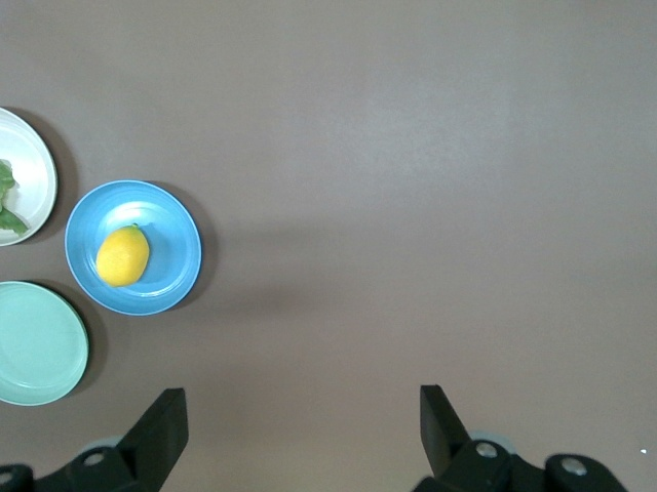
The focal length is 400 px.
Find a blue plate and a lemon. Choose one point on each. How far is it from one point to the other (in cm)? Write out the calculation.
Blue plate: at (117, 204), depth: about 57.1 cm
Lemon: at (121, 258), depth: about 52.1 cm
Offset in the image plane: about 8.4 cm
Depth offset = 57.1 - 52.1 = 5.0 cm
Total distance = sqrt(offset in the image plane^2 + depth offset^2) = sqrt(8.4^2 + 5.0^2) = 9.8 cm
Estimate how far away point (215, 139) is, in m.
0.56
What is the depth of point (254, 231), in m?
0.58
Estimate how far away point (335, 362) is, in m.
0.61
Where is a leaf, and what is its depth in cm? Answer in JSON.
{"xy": [10, 220], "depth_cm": 57.0}
